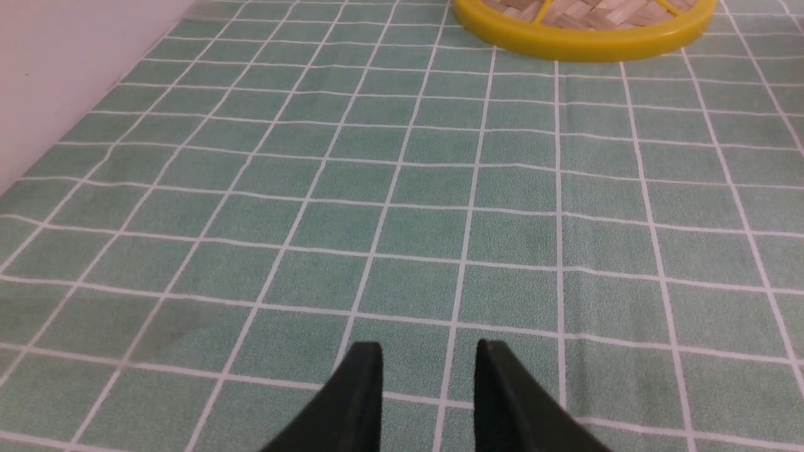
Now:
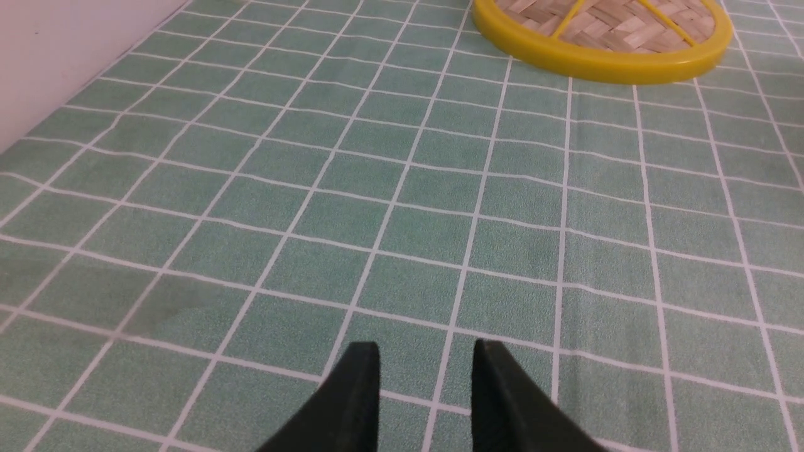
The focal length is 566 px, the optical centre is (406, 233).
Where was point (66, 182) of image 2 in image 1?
[65, 218]
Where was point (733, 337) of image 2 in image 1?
[740, 305]
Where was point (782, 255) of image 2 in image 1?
[784, 217]
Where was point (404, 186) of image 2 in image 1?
[397, 187]
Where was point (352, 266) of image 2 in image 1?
[351, 272]
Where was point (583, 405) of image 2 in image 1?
[592, 388]
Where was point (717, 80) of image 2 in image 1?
[705, 47]
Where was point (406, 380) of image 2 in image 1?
[412, 380]
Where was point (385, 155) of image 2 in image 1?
[376, 158]
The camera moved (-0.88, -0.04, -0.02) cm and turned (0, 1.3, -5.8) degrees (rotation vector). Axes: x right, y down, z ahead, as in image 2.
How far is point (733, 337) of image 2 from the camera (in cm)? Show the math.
In image 1: (740, 305)
Lens distortion: small
Corrected for the turn = (740, 305) rotated by (0, -1.3, 5.8) degrees = (714, 336)
Shift in x = 714 - 733 = -19 px
Pixels from centre = 714 - 406 = 308 px
Depth = (focal length * move right - pixels from centre * move ahead) / shift = (566 * (-0.88) - 308 * (-0.02)) / (-19) = (-498.08 - (-6.16)) / (-19) = -491.92 / (-19) = 25.9 cm
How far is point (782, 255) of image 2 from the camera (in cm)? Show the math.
In image 1: (784, 217)
Lens distortion: small
Corrected for the turn = (784, 217) rotated by (0, -1.3, 5.8) degrees = (765, 254)
Shift in x = 765 - 782 = -17 px
Pixels from centre = 765 - 406 = 359 px
Depth = (focal length * move right - pixels from centre * move ahead) / shift = (566 * (-0.88) - 359 * (-0.02)) / (-17) = (-498.08 - (-7.18)) / (-17) = -490.9 / (-17) = 28.9 cm
